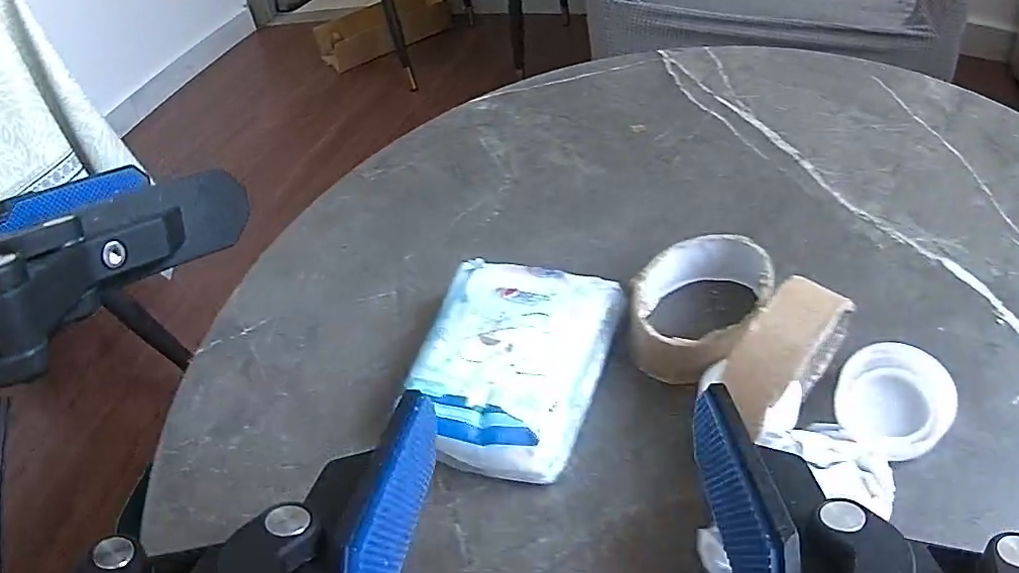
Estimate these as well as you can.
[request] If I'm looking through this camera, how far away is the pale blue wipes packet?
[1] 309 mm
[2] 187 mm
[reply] 2
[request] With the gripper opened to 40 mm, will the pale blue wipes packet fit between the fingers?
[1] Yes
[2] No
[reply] 2
